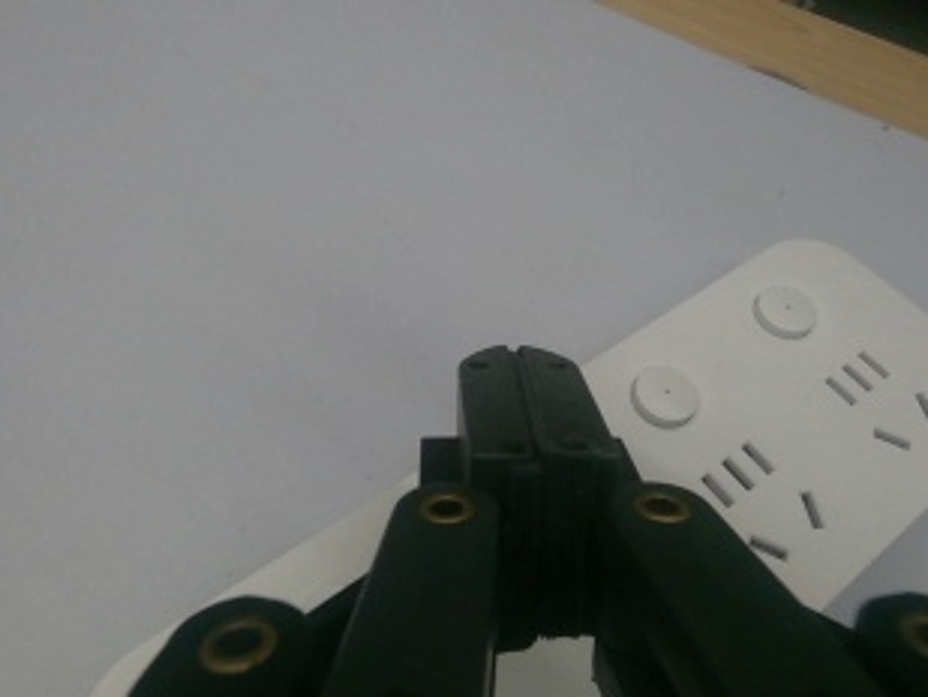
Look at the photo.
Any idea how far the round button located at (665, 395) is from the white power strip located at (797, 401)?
About 3.1 cm, straight-line.
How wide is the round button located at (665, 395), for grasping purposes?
1.3 cm
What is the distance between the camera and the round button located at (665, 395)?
About 14.2 cm.
